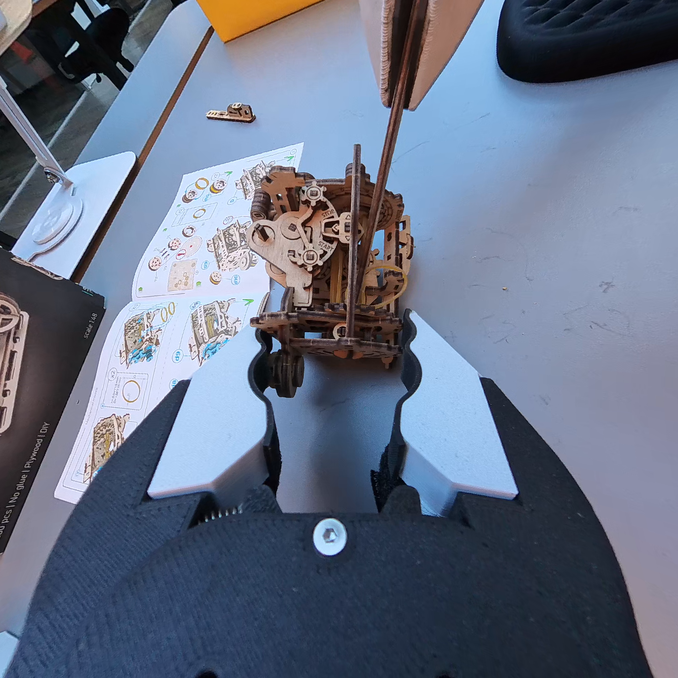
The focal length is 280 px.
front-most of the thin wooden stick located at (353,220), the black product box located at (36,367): The thin wooden stick.
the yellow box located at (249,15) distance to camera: 37 cm.
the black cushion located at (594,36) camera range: 17 cm.
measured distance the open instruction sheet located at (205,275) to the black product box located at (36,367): 14 cm.
